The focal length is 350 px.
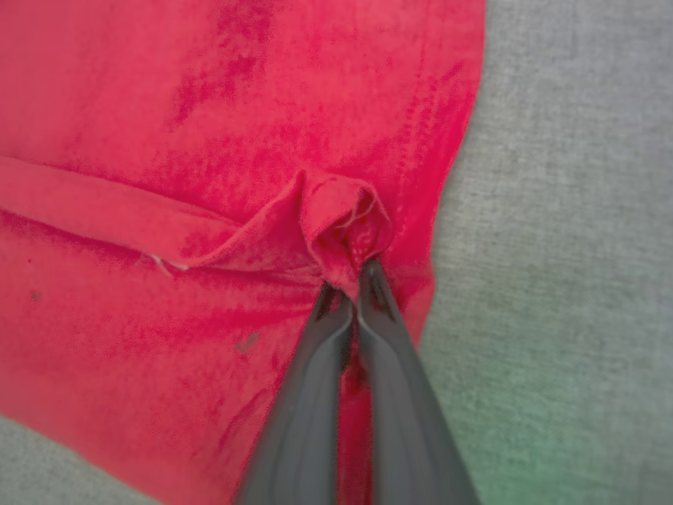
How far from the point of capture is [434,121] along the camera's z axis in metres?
0.099

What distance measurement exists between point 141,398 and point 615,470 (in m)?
0.133

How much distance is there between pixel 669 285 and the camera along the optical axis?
83 millimetres

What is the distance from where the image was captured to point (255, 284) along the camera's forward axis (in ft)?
0.333

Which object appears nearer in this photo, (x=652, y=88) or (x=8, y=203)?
(x=652, y=88)

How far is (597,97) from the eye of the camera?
3.65 inches

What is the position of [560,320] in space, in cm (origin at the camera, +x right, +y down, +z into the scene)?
(5.9, 1.8, 8.6)

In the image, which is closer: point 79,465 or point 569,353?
point 569,353

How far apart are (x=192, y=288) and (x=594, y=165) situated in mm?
121

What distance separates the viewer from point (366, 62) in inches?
4.16

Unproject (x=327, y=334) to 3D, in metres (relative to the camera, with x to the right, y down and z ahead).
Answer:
(-0.002, 0.018, 0.076)

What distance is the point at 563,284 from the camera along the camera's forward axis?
0.286 ft

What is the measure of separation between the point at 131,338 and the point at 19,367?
4.4 cm

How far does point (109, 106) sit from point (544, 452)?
0.573 ft

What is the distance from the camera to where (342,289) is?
0.090m

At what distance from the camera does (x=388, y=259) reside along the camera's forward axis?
94mm

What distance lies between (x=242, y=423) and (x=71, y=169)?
0.351 ft

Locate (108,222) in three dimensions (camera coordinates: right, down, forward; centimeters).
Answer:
(-7.2, -0.9, 10.9)

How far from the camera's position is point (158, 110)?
0.118 metres

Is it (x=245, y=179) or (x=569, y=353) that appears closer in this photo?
(x=569, y=353)

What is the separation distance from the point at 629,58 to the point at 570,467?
0.382 feet
